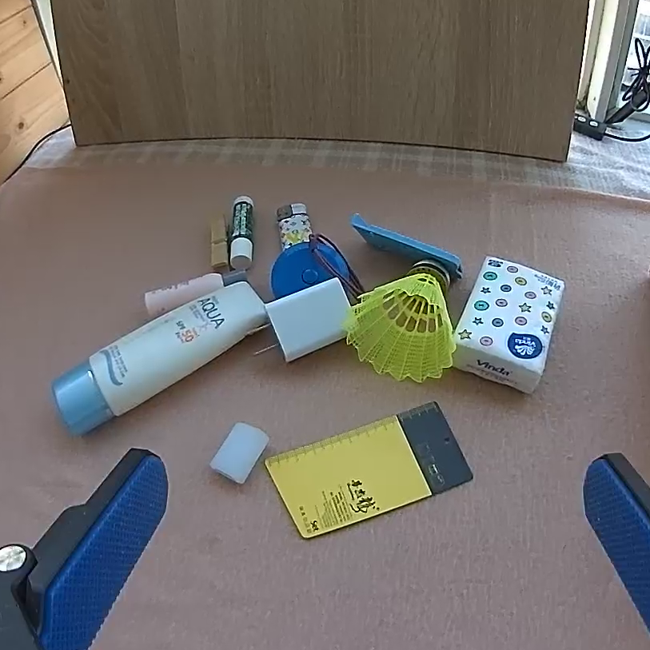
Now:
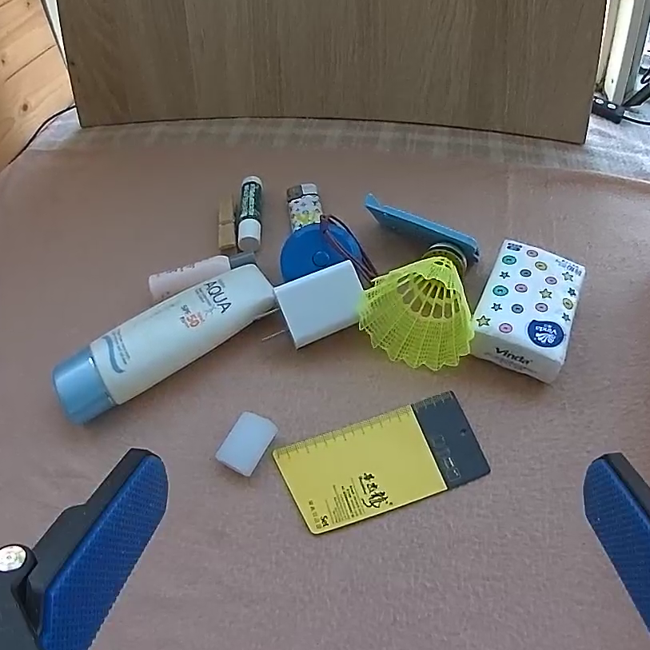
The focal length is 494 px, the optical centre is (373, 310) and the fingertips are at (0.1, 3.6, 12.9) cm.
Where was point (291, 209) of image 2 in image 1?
[281, 228]
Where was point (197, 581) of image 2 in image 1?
[189, 587]
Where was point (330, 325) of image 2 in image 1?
[319, 340]
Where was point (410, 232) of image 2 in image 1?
[395, 250]
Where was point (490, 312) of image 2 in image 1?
[471, 326]
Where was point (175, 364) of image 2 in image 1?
[170, 378]
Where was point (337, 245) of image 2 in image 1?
[326, 263]
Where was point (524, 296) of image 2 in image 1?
[504, 310]
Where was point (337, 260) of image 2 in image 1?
[326, 277]
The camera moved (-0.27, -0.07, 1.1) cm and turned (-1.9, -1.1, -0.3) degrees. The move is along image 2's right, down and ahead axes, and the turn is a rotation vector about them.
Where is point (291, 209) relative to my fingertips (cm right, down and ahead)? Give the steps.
In image 1: (281, 228)
Lens distortion: small
With the camera's turn undone = (281, 228) rotated by (1.9, 1.1, 0.3) degrees = (291, 211)
Shift in y = 211 - 209 = 2 px, too small to triangulate
Estimated depth ≈ 34.4 cm
Right of the camera ≈ -5.8 cm
Down from the camera ≈ -7.2 cm
Offset = (right, down, depth) - fingertips = (-5.8, -7.2, 34.4) - (0.1, 3.6, 12.9) = (-5.9, -10.8, 21.5) cm
Would the fingertips close on that exact spot? no
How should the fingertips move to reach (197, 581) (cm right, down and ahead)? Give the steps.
In image 1: (189, 587)
Lens distortion: too large to triangulate
Estimated depth ≈ 19.8 cm
Right of the camera ≈ -8.3 cm
Down from the camera ≈ 12.9 cm
Offset = (right, down, depth) - fingertips = (-8.3, 12.9, 19.8) - (0.1, 3.6, 12.9) = (-8.4, 9.3, 6.9) cm
Would the fingertips close on that exact spot? no
